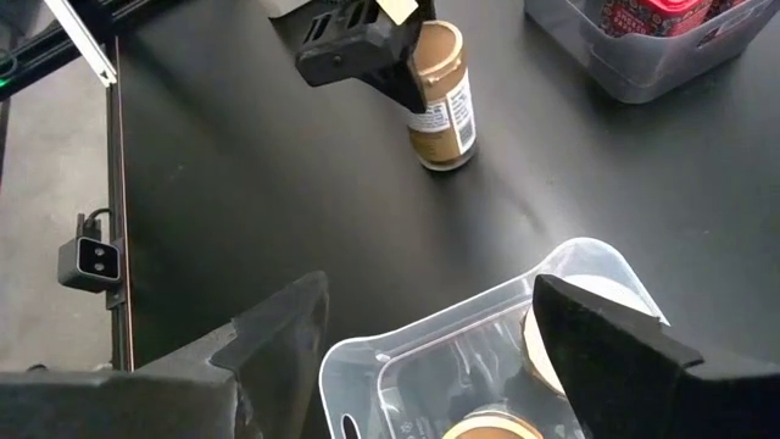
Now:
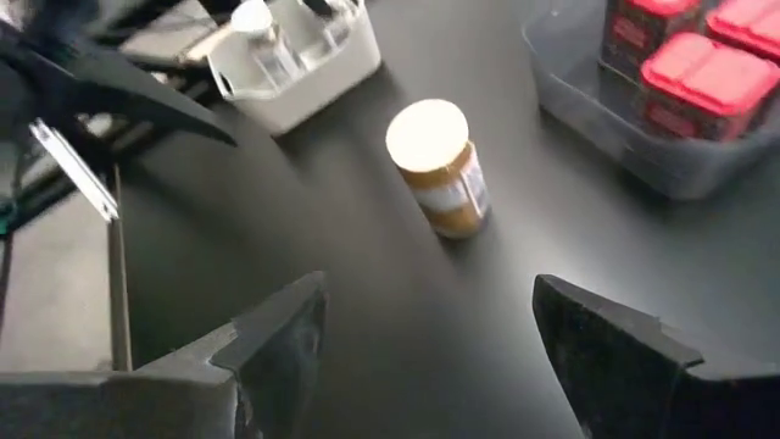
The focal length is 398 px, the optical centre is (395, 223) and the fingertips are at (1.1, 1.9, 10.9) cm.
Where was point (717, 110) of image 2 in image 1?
[664, 7]
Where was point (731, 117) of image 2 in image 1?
[677, 15]
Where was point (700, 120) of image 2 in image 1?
[652, 19]
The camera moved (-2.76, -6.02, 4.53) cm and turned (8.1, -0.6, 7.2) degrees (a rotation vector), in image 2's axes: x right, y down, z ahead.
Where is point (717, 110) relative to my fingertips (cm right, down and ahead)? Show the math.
Same point in image 1: (664, 7)
Lens distortion: small
Corrected for the turn = (664, 7) rotated by (-8.1, 0.6, -7.2) degrees = (627, 44)
Shift in x = 627 - 717 = -90 px
Pixels from centre = 627 - 395 = 232 px
Depth = (focal length * move right - pixels from centre * move ahead) / shift = (398 * (-2.76) - 232 * 4.53) / (-90) = (-1098.48 - 1050.96) / (-90) = -2149.44 / (-90) = 23.9 cm
Right of the camera: about 19.6 cm
Down from the camera: about -6.9 cm
Offset = (right, down, depth) - fingertips = (19.6, -6.9, 23.9) - (1.1, 1.9, 10.9) = (18.5, -8.8, 13.0) cm
Between the fingers? no
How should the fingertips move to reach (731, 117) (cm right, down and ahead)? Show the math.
Same point in image 1: (677, 15)
Lens distortion: small
Corrected for the turn = (677, 15) rotated by (-8.1, 0.6, -7.2) degrees = (641, 50)
Shift in x = 641 - 731 = -90 px
Pixels from centre = 641 - 395 = 246 px
Depth = (focal length * move right - pixels from centre * move ahead) / shift = (398 * (-2.76) - 246 * 4.53) / (-90) = (-1098.48 - 1114.38) / (-90) = -2212.86 / (-90) = 24.6 cm
Right of the camera: about 21.1 cm
Down from the camera: about -6.7 cm
Offset = (right, down, depth) - fingertips = (21.1, -6.7, 24.6) - (1.1, 1.9, 10.9) = (20.0, -8.6, 13.7) cm
Between the fingers? no
